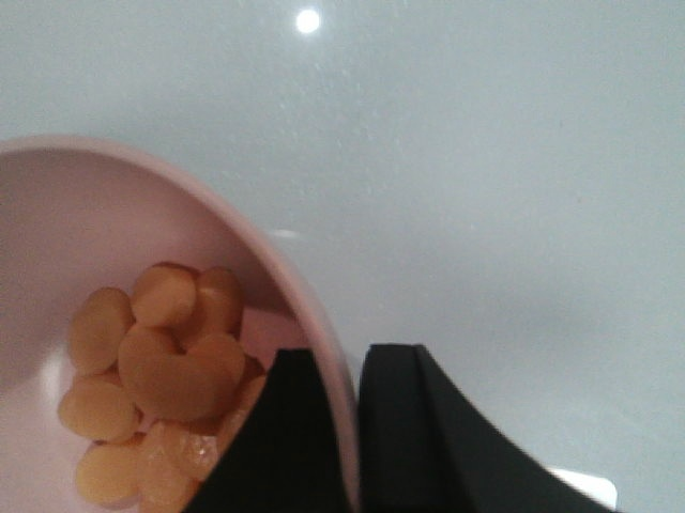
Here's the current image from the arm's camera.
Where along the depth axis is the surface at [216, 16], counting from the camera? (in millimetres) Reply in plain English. Relative to the camera, the surface at [216, 16] sits at a depth of 197 millimetres.
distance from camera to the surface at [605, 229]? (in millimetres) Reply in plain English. The surface at [605, 229] is at a depth of 168 millimetres.
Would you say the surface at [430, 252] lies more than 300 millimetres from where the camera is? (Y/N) N
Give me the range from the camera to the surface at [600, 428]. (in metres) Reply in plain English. The surface at [600, 428] appears at a camera distance of 0.164 metres.
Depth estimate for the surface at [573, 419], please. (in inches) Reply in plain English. The z-distance from the camera to the surface at [573, 419] is 6.5 inches.
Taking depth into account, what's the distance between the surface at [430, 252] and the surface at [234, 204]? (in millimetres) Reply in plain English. The vector from the surface at [430, 252] to the surface at [234, 204] has a length of 72 millimetres.
